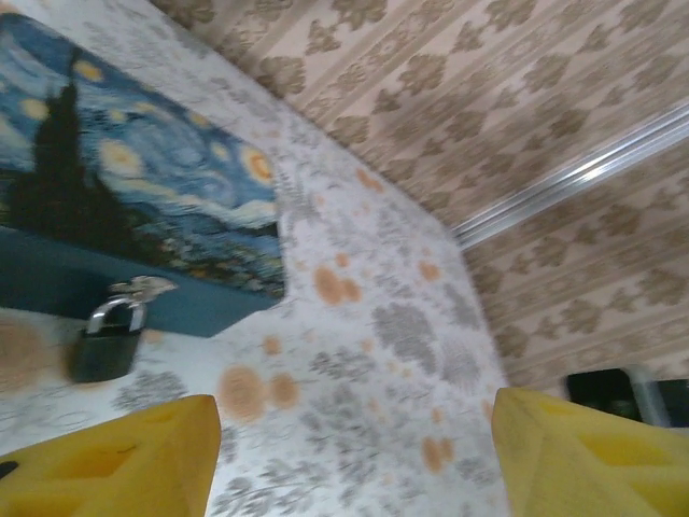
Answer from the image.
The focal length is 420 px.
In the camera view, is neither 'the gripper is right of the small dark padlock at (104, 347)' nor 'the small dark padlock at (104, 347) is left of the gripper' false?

Yes

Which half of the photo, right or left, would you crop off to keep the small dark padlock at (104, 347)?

Right

